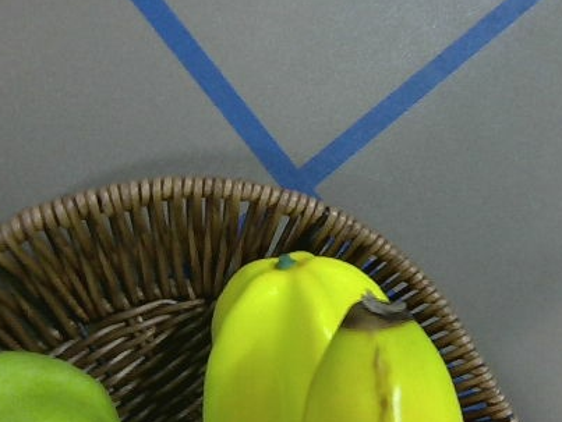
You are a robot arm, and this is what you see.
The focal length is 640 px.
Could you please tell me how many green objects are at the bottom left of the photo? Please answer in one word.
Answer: One
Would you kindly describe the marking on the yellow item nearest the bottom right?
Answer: A brownish vertical streak
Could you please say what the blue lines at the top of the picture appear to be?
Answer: Strips of blue tape
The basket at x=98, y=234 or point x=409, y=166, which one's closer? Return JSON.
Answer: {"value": "basket at x=98, y=234"}
